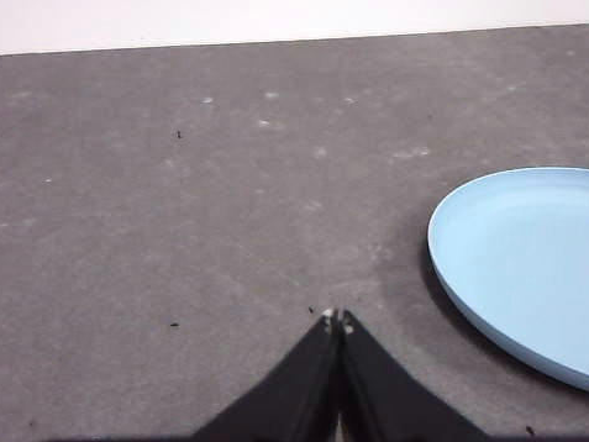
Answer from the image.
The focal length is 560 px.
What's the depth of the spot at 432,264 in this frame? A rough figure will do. 31 centimeters
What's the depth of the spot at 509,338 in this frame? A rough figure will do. 26 centimeters
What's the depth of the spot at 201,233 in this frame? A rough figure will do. 37 centimeters
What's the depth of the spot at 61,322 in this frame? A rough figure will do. 31 centimeters
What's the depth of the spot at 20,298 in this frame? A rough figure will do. 33 centimeters
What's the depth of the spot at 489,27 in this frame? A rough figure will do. 79 centimeters
